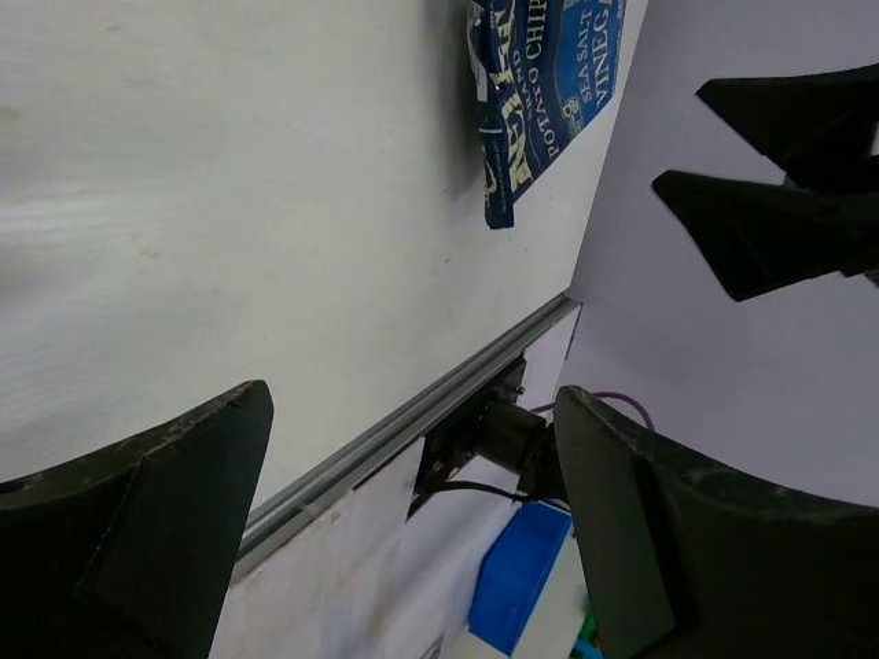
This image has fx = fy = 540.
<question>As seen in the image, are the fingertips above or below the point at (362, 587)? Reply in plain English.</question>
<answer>The fingertips appear above the point at (362, 587) in the image.</answer>
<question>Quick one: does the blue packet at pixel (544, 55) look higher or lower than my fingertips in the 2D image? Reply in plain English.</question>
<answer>The blue packet at pixel (544, 55) is higher in the 2D image.</answer>
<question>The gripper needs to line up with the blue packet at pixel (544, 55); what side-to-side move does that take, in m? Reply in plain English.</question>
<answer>The side offset from the fingertips to the blue packet at pixel (544, 55) works out to 0.073 m to the right.</answer>
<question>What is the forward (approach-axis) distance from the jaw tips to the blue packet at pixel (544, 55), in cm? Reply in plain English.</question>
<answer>Projected onto the approach axis, the distance from the fingertips to the blue packet at pixel (544, 55) comes to 25.5 cm.</answer>
